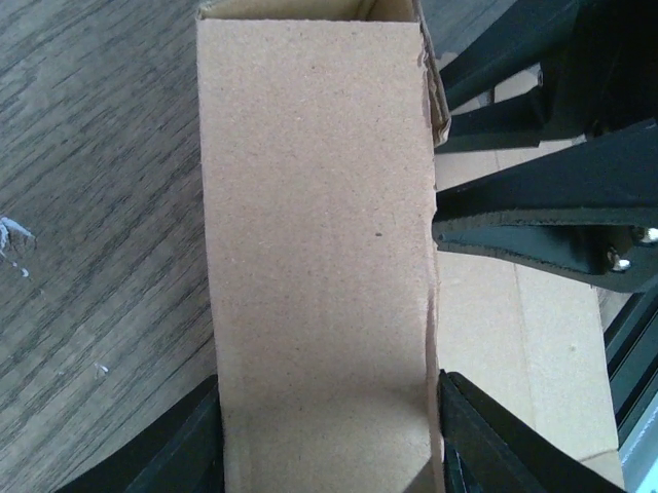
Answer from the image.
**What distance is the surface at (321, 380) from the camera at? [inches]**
It's roughly 3.2 inches from the lens.

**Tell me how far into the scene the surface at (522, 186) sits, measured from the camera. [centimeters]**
The surface at (522, 186) sits about 9.5 centimeters away.

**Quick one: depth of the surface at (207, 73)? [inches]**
Approximately 3.3 inches.

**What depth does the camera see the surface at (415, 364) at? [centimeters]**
It's 8.5 centimeters away.

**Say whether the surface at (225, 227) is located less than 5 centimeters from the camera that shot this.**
no

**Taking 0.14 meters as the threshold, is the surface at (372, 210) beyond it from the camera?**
no

